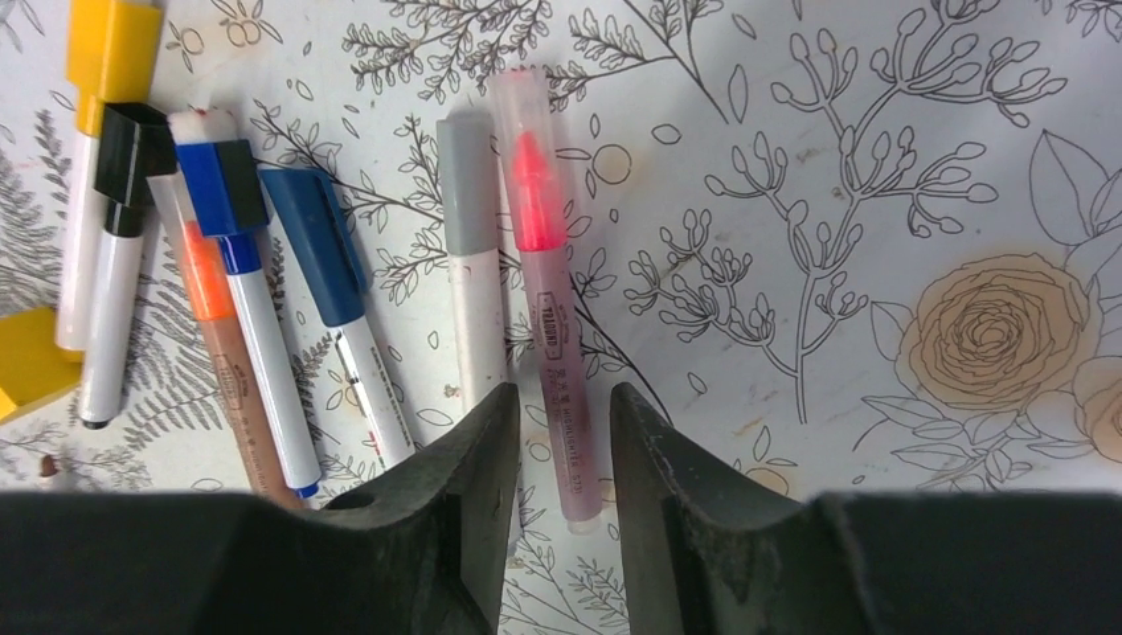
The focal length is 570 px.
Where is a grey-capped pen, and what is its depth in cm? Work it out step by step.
Pixel: (466, 199)
Opposite edges: (449, 263), (497, 259)
Span in pixels = sqrt((497 - 449)**2 + (263 - 259)**2) = 48 px
Real span ~ 1.2 cm
Depth = focal length * real span / span in pixels = 570 * 1.2 / 48 = 14.2 cm
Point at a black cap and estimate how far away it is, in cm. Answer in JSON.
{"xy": [132, 159], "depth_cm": 14.1}
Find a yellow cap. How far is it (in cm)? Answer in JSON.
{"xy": [113, 46], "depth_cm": 13.2}
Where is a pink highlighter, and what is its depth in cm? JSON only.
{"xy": [545, 285], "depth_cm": 13.9}
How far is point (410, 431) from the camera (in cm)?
16.8
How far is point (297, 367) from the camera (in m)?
0.168
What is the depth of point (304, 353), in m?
0.165
